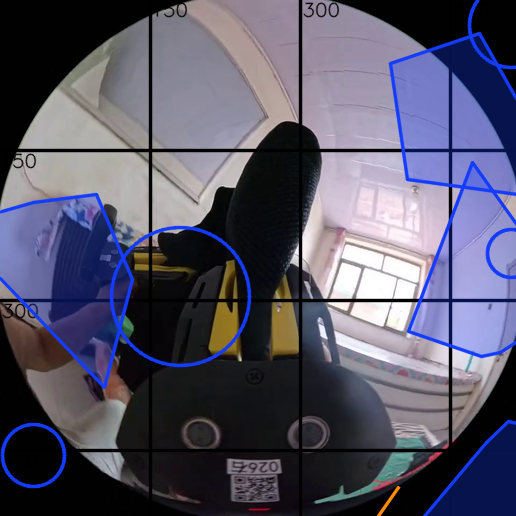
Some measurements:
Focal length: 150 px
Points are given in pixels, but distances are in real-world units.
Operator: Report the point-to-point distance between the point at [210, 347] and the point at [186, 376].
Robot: 1.9 cm
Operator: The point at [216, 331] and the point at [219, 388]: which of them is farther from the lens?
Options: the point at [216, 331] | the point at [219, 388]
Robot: the point at [216, 331]
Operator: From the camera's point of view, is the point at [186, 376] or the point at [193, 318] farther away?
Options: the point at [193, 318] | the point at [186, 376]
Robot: the point at [193, 318]
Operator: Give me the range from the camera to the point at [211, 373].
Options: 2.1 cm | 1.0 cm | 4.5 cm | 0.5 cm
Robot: 4.5 cm
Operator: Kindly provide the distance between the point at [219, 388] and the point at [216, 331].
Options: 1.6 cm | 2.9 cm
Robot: 2.9 cm
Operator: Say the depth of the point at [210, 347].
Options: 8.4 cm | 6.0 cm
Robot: 6.0 cm
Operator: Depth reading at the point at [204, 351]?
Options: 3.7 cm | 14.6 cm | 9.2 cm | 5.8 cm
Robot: 5.8 cm
